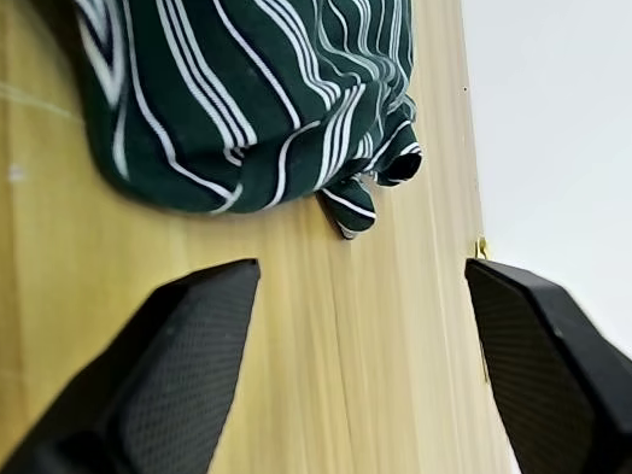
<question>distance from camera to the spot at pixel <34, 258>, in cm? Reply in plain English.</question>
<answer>The range from the camera to the spot at pixel <34, 258> is 9.5 cm.</answer>
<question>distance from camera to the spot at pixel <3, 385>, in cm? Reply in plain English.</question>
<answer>The range from the camera to the spot at pixel <3, 385> is 8.8 cm.</answer>
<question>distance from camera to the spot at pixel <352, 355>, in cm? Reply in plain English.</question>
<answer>The range from the camera to the spot at pixel <352, 355> is 23.2 cm.</answer>
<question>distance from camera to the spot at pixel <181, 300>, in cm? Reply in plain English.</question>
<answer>The range from the camera to the spot at pixel <181, 300> is 6.9 cm.</answer>
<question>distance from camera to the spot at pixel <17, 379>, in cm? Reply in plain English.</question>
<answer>The range from the camera to the spot at pixel <17, 379> is 9.1 cm.</answer>
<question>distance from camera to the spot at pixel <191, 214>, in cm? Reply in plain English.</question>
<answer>The range from the camera to the spot at pixel <191, 214> is 13.3 cm.</answer>
